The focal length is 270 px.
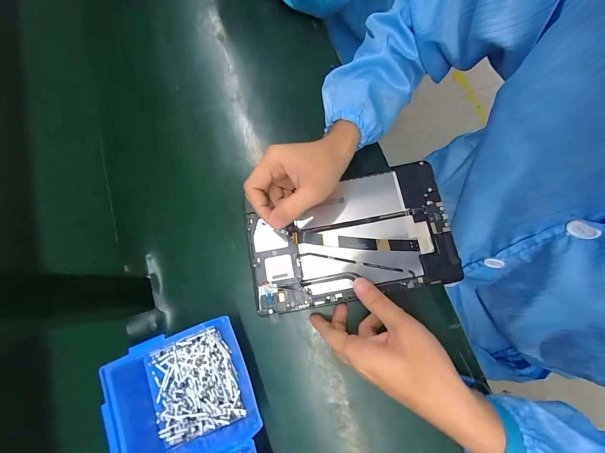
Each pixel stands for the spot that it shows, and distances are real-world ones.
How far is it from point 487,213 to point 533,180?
0.065m

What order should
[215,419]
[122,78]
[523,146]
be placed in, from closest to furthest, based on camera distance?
1. [523,146]
2. [215,419]
3. [122,78]

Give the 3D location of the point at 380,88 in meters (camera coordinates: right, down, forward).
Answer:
(0.092, -0.163, 0.319)

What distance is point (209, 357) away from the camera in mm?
329

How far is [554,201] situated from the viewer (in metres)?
0.233

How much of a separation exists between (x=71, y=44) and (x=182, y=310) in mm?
730

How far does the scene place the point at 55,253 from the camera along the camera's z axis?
36.4 cm

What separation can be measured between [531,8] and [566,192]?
0.152 metres

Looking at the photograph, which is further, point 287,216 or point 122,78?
point 122,78

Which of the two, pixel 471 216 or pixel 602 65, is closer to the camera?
pixel 602 65

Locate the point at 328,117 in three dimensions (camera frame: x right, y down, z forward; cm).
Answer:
(3.3, -13.6, 33.7)

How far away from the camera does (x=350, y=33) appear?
0.682 m

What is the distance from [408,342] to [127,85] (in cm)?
89.5

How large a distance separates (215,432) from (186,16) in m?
0.754

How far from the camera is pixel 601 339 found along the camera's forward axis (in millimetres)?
240

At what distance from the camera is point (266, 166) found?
27.2 cm

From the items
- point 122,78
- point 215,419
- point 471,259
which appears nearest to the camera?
point 215,419

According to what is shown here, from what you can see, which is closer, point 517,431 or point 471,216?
point 517,431

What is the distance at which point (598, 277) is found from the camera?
0.217 m

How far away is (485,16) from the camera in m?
0.243

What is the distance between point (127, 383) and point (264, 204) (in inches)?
10.66

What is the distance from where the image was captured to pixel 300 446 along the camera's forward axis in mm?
311

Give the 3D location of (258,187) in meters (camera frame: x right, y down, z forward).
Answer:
(-0.045, -0.041, 0.277)
